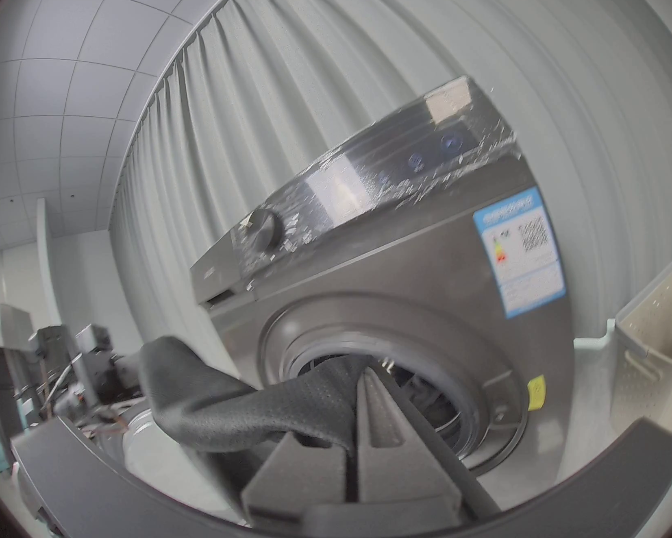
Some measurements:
Query: Find the depth of pixel [157, 199]. (in inches) Tell me briefly.
Result: The camera depth at pixel [157, 199] is 56.7 inches.
Query: the depth at pixel [369, 208]? (in inches) Use a full sentence.
Result: From where the picture was taken, pixel [369, 208] is about 7.9 inches away.
Query: Please identify which of pixel [478, 396] and pixel [523, 264] is nearest the camera. Tell me briefly.
Result: Depth-wise, of pixel [478, 396] and pixel [523, 264], the nearer is pixel [523, 264].
Query: Checking: how far is pixel [358, 89] from my camera right now? (in inches) Tell me briefly.
Result: From the lens, pixel [358, 89] is about 25.0 inches away.
